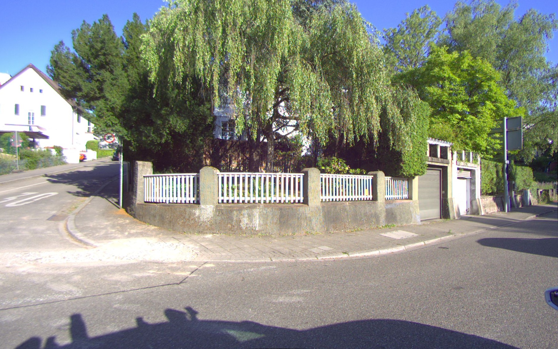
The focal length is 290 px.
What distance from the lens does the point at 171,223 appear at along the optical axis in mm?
7831

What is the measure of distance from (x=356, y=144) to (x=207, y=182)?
7308 millimetres

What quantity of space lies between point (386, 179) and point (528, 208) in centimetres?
1410

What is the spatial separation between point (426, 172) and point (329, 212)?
269 inches

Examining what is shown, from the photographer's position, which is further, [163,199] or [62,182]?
[62,182]

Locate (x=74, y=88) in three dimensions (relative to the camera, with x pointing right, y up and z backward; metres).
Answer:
(-8.25, 3.36, -11.40)

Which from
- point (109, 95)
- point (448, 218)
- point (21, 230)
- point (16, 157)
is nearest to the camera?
point (21, 230)

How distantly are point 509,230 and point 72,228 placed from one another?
13.4m

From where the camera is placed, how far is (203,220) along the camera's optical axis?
765cm

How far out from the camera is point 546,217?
13.9 m

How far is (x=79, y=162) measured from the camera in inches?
1168

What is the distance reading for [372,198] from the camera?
9759mm

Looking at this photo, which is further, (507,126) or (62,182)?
(507,126)

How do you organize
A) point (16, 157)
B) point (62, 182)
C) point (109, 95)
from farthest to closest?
1. point (16, 157)
2. point (62, 182)
3. point (109, 95)

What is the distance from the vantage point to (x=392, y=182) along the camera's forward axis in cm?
1086

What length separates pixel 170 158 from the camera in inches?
632

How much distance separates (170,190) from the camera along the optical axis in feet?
28.2

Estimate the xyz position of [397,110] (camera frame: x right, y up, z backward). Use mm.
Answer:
(3616, 1966, -8867)

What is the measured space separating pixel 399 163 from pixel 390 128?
1782 millimetres

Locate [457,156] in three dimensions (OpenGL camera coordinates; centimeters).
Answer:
(898, 99, -1460)

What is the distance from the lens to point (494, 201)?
1785cm

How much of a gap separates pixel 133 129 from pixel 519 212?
63.6 ft
